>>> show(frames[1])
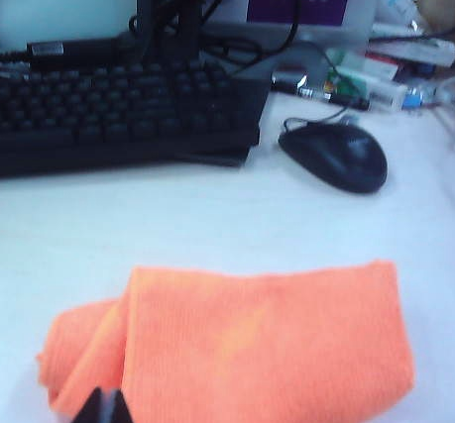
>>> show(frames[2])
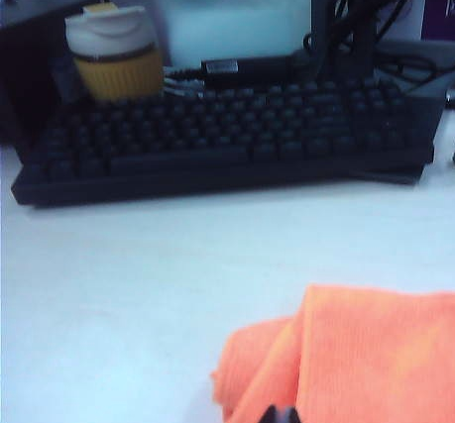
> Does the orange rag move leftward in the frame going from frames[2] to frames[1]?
yes
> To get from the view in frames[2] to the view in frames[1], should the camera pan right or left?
right
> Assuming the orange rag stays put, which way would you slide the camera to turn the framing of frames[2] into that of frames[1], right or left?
right
